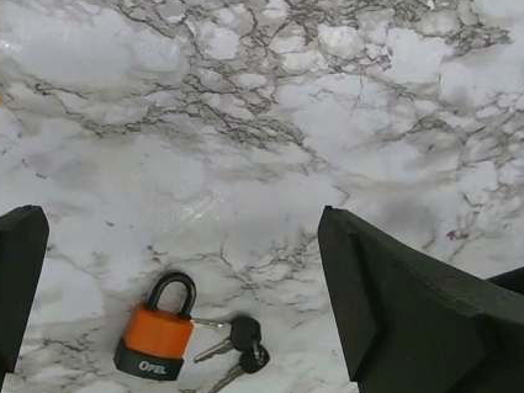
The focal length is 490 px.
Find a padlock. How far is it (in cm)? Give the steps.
Location: (152, 346)
Endpoints: (142, 378), (177, 272)
Apparent size = √((177 − 142)² + (378 − 272)²) = 112 px
Physical size ≈ 7.3 cm
Depth = focal length × physical size ÷ apparent size = 490 × 7.3 ÷ 112 = 31.9 cm
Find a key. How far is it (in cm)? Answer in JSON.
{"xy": [250, 365], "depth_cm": 37.0}
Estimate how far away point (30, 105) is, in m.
0.290
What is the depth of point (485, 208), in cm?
42.7
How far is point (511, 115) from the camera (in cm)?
41.6
